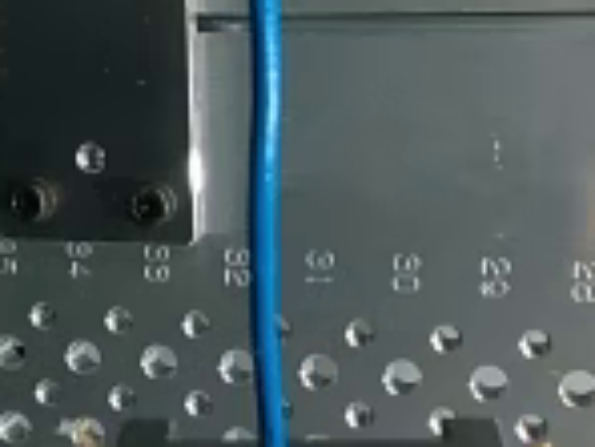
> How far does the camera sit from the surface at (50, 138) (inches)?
~11.2 inches
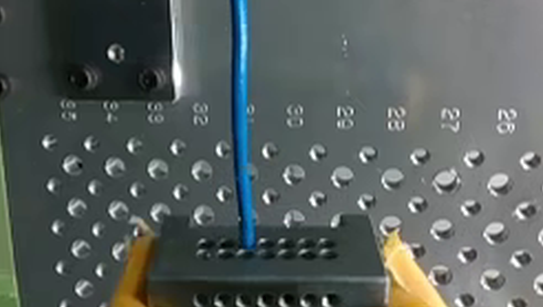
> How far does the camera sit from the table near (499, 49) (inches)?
~9.7 inches
